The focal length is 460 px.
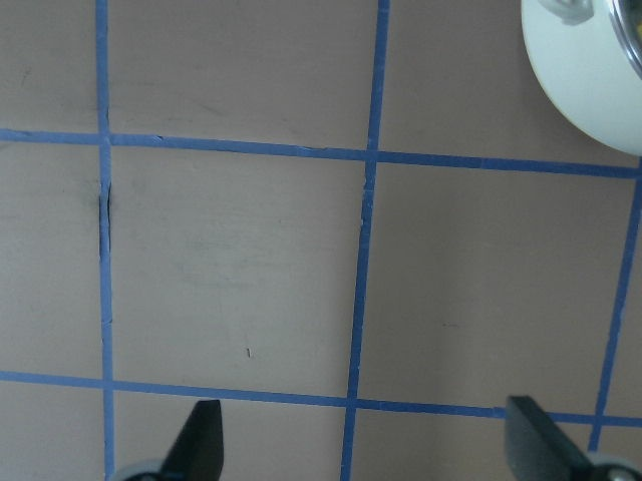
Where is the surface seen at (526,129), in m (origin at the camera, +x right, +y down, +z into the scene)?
(0.175, -0.096, 0.404)

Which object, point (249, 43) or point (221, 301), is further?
point (221, 301)

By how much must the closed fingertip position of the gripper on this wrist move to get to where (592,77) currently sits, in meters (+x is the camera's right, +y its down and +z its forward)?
(0.168, -0.168, 0.151)

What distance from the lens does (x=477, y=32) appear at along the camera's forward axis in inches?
15.41

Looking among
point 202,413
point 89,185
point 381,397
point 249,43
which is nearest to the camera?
point 202,413

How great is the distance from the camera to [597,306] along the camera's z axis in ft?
1.410

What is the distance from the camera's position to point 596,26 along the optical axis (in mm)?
286

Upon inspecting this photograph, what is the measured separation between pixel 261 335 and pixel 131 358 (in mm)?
130

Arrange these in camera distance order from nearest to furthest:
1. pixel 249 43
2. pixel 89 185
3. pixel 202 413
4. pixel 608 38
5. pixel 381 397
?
pixel 202 413
pixel 608 38
pixel 249 43
pixel 89 185
pixel 381 397

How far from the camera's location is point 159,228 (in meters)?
0.428

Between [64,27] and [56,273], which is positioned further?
[56,273]

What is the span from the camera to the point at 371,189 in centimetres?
41.7

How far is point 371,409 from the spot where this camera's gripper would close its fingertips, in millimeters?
314

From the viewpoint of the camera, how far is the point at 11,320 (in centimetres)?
44.9

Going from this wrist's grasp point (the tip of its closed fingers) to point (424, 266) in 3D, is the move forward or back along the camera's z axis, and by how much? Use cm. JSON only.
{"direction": "forward", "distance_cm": 26.7}

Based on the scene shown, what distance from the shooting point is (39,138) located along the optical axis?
1.368ft

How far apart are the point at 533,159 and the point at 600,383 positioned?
0.226 m

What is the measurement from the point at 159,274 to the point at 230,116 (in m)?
0.160

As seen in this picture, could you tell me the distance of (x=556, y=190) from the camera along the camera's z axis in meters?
0.413

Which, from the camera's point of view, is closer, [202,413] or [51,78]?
[202,413]

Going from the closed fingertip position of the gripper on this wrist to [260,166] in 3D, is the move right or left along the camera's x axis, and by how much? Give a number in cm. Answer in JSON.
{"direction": "left", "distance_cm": 7.0}

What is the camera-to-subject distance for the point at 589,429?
0.451 m

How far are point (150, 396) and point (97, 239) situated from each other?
162 millimetres

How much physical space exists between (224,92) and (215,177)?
7.5 cm

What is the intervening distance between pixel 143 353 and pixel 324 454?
0.205 metres

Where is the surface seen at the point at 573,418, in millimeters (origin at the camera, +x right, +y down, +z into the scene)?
(241, 174, 450)

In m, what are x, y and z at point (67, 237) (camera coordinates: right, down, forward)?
(-0.240, -0.002, 0.432)
